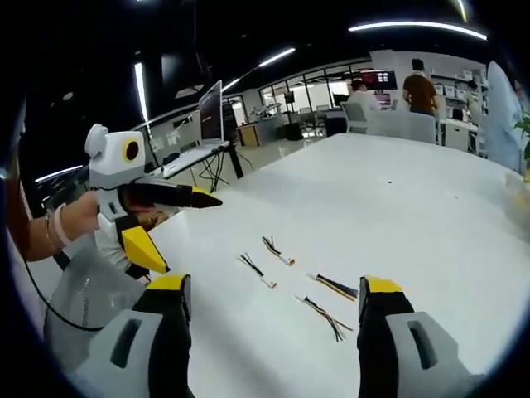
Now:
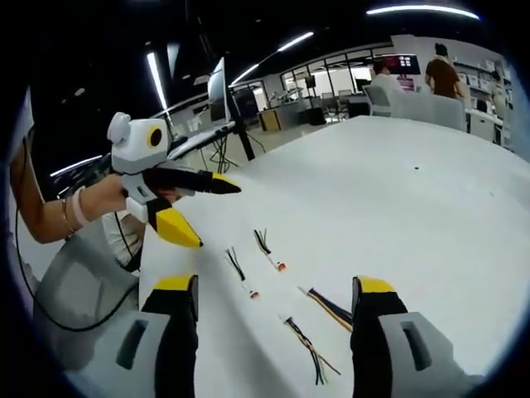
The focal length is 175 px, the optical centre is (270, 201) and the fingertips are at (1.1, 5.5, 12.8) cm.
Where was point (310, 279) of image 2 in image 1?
[316, 268]
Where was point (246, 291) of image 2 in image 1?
[266, 283]
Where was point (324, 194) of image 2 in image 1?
[315, 206]
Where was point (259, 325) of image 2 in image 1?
[282, 305]
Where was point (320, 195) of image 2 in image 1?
[313, 206]
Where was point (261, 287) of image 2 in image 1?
[277, 279]
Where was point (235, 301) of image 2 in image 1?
[258, 291]
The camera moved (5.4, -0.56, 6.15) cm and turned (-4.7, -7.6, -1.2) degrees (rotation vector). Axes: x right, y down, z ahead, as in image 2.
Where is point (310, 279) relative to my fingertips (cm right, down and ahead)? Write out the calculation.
In image 1: (316, 268)
Lens distortion: small
With the camera's turn undone = (316, 268) rotated by (4.7, 7.6, 1.2) degrees = (339, 256)
Parallax in x = 339 - 310 = 29 px
Pixels from centre = 339 - 270 = 69 px
Depth = (focal length · move right - pixels from centre · move ahead) / parallax = (175 · 5.4 - 69 · 6.15) / 29 = (945 - 424.35) / 29 = 520.65 / 29 = 18.0 cm
Right of the camera ≈ 4.4 cm
Down from the camera ≈ 8.7 cm
Offset = (right, down, depth) - fingertips = (4.4, 8.7, 18.0) - (1.1, 5.5, 12.8) = (3.3, 3.2, 5.2) cm
If I closed now, would that point be between the fingertips? no
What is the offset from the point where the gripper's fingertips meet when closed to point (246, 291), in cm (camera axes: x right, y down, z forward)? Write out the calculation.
In image 1: (266, 283)
Lens distortion: small
With the camera's turn undone = (266, 283) rotated by (4.7, 7.6, 1.2) degrees = (288, 267)
Parallax in x = 288 - 246 = 42 px
Pixels from centre = 288 - 270 = 18 px
Depth = (focal length · move right - pixels from centre · move ahead) / parallax = (175 · 5.4 - 18 · 6.15) / 42 = (945 - 110.7) / 42 = 834.3 / 42 = 19.9 cm
Right of the camera ≈ -3.0 cm
Down from the camera ≈ 11.3 cm
Offset = (right, down, depth) - fingertips = (-3.0, 11.3, 19.9) - (1.1, 5.5, 12.8) = (-4.1, 5.8, 7.1) cm
If I closed now, would that point be between the fingertips? no
